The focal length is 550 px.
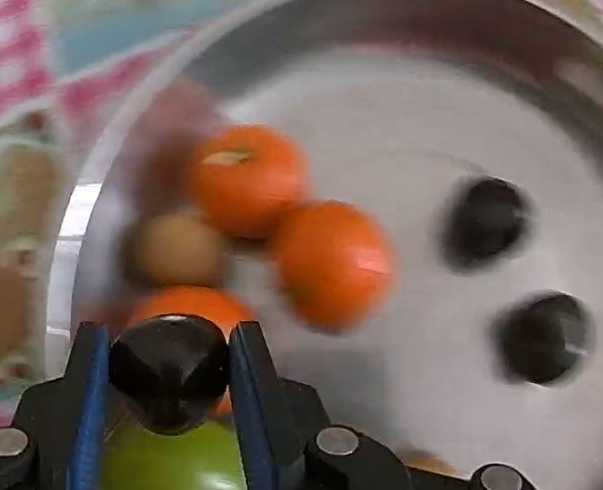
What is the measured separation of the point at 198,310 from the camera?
0.515 feet

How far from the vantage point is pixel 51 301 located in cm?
15.8

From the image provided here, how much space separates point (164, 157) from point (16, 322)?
0.283 ft

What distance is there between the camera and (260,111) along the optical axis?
200mm

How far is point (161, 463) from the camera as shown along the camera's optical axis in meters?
0.14

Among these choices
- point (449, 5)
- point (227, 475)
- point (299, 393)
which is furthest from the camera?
point (449, 5)

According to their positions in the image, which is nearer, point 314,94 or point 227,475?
point 227,475

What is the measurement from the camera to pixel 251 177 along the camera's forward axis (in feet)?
0.56

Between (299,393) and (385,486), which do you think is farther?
(299,393)

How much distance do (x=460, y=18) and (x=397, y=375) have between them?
129mm

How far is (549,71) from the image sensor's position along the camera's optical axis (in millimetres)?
189

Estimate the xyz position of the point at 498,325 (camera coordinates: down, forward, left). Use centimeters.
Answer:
(2.8, 18.4, -7.0)

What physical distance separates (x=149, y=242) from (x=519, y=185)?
5.31 inches

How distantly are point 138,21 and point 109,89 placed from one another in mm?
36

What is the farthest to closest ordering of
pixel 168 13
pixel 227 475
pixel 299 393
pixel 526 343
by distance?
pixel 168 13
pixel 526 343
pixel 227 475
pixel 299 393

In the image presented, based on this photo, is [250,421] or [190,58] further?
[190,58]

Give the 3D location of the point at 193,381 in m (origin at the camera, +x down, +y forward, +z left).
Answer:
(0.029, 0.112, 0.022)

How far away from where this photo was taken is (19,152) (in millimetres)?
207

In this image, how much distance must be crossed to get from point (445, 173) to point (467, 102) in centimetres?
3.0

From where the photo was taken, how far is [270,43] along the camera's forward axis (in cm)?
19.0

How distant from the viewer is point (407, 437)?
176 millimetres

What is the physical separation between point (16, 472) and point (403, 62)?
0.19 meters

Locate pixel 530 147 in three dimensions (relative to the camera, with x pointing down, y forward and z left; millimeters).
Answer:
(-34, 196, -89)
